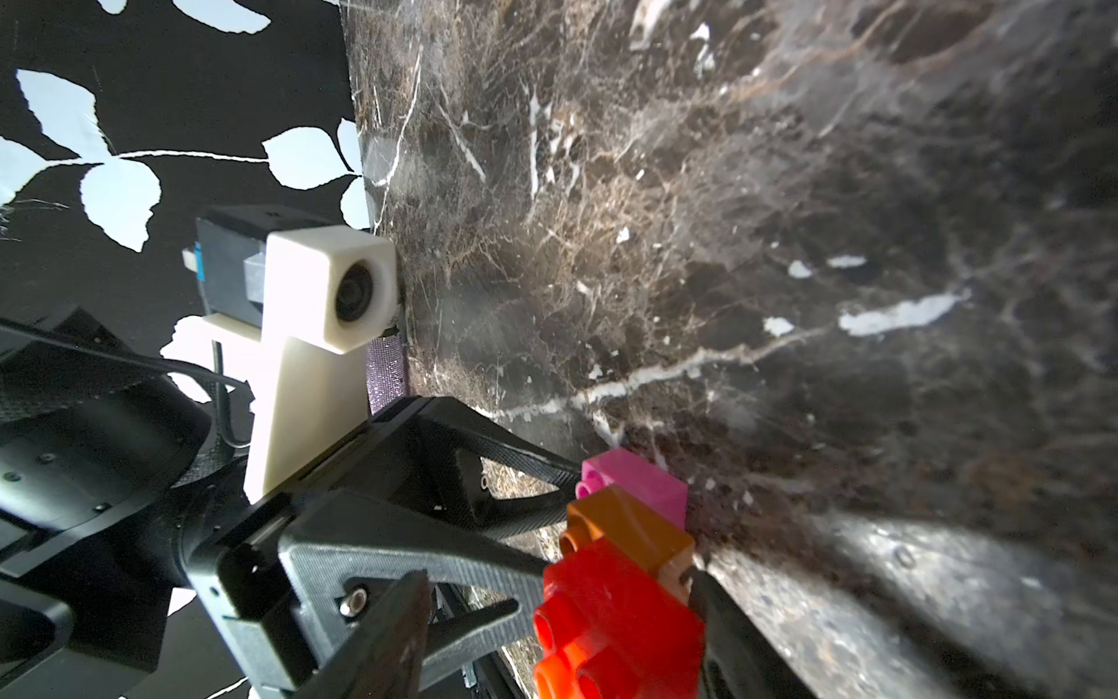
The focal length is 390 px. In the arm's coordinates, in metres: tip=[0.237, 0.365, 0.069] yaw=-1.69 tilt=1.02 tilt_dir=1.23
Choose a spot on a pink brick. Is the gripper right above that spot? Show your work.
Pink brick: pixel (619, 467)
Going straight down, the gripper lands at: (575, 573)
Gap right in the picture ≈ -0.023 m, after correcting for the viewing angle (in raw pixels, the point is right of the landing spot)
Gap up in the picture ≈ 0.005 m
Picture right, in the arm's axes = (cos(yaw), sin(yaw)) = (cos(-1.69), sin(-1.69)) = (-0.119, -0.993)
Picture up, in the arm's axes = (-sin(yaw), cos(yaw)) = (0.993, -0.119)
Move = gap right · picture right + gap up · picture up = -0.023 · (-0.119, -0.993) + 0.005 · (0.993, -0.119) = (0.008, 0.022) m
New position = tip + move = (0.237, 0.365) + (0.008, 0.022) = (0.245, 0.387) m
Length of the move = √(0.008² + 0.022²) = 0.023 m
Lined up (within 0.02 m)? 0.023 ≥ 0.02, so no
